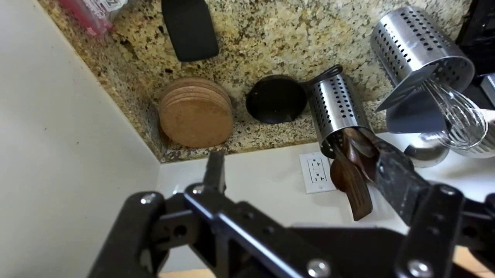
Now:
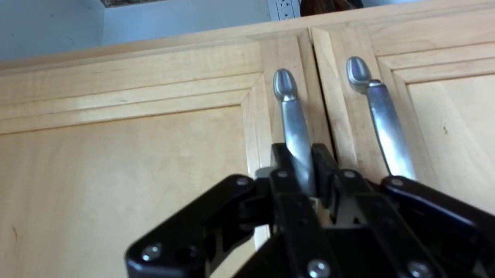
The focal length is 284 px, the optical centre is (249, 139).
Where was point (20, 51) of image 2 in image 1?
[87, 231]
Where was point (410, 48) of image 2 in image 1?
out of view
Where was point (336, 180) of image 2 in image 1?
on the gripper
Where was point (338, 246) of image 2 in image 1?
on the gripper
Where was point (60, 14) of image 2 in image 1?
[124, 184]
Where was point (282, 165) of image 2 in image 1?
on the gripper
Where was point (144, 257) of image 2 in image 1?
on the gripper
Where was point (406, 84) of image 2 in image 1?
out of view
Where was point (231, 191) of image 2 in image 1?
on the gripper
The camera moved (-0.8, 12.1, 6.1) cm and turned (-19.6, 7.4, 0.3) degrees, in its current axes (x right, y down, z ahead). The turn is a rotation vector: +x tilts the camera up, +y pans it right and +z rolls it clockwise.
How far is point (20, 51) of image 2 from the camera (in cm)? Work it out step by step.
Match in image 1: (87, 231)
Lens distortion: small
Corrected for the turn = (87, 231) rotated by (19.6, -7.4, -0.3) degrees = (45, 135)
Parallax in y = 135 − 51 = 84 px
Pixels from centre = 135 − 139 = -4 px
Depth = (focal length × move down − pixels from centre × move ahead) ÷ parallax = (284 × 12.1 − (-4) × 6.1) ÷ 84 = (3436.4 − (-24.4)) ÷ 84 = 3460.8 ÷ 84 = 41.2 cm
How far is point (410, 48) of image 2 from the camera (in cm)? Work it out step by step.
Match in image 1: out of view, so can't triangulate
Depth by eye ≈ 21.2 cm
